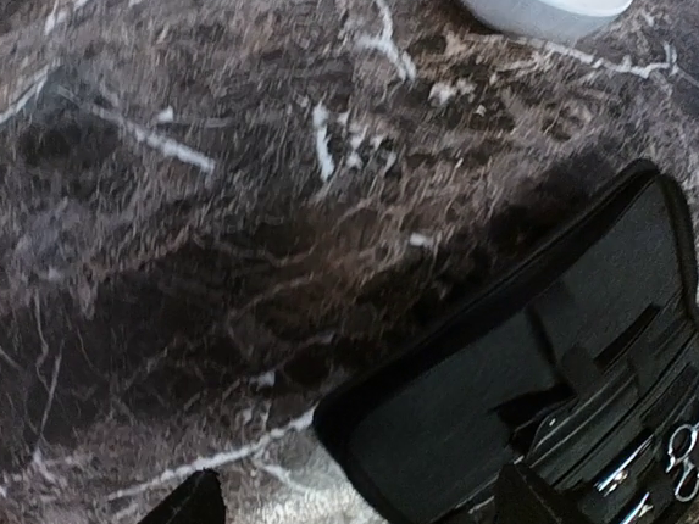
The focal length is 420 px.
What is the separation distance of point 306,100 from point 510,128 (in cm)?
10.9

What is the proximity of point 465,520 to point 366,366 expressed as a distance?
9.3 centimetres

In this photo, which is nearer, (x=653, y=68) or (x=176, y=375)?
(x=176, y=375)

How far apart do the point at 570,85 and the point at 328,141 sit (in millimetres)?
155

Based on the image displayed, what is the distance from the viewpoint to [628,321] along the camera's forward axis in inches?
7.34

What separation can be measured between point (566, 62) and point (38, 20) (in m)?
0.35

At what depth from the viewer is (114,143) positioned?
0.19 m

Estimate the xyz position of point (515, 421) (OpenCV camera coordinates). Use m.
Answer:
(0.077, 0.074, 0.175)

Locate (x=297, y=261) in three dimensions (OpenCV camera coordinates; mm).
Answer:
(-24, 0, 188)

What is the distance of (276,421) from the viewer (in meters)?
0.18

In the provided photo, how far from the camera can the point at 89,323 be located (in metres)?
0.17

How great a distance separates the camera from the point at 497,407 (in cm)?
17.4

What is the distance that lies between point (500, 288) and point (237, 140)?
5.51 inches

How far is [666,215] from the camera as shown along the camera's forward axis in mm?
183

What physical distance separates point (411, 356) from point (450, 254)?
5.6cm

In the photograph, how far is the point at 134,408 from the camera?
17.1 cm

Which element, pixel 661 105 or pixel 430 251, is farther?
pixel 661 105

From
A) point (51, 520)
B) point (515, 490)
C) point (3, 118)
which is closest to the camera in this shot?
point (515, 490)

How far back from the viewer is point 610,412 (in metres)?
0.18

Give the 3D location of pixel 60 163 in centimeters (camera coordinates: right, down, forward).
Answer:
(-15.4, -5.3, 18.3)

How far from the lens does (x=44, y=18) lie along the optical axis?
192 mm

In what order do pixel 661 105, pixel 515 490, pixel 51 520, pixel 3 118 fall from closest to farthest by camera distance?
pixel 515 490 < pixel 51 520 < pixel 3 118 < pixel 661 105

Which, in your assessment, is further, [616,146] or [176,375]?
[616,146]
